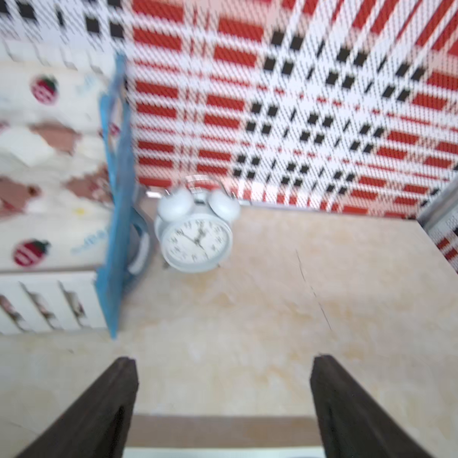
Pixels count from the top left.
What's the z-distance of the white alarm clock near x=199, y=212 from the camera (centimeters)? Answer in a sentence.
From the lens, the white alarm clock near x=199, y=212 is about 33.5cm away.

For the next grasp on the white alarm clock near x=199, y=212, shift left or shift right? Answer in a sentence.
Horizontally, the white alarm clock near x=199, y=212 is offset from the gripper to the left.

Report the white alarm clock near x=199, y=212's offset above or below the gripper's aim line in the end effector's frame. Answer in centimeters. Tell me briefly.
It's 4.8cm down in the gripper's frame.

